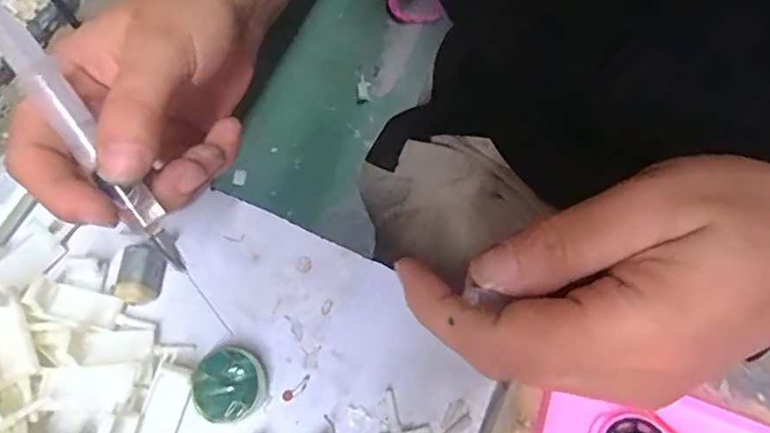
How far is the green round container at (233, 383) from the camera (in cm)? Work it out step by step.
Edge pixels: (230, 342), (230, 423)
Actual span ≈ 3.7 cm
Span in pixels = 423 − 342 = 81 px
Focal length ≈ 590 px
Depth = focal length × actual span / span in pixels = 590 × 3.7 / 81 = 27.0 cm
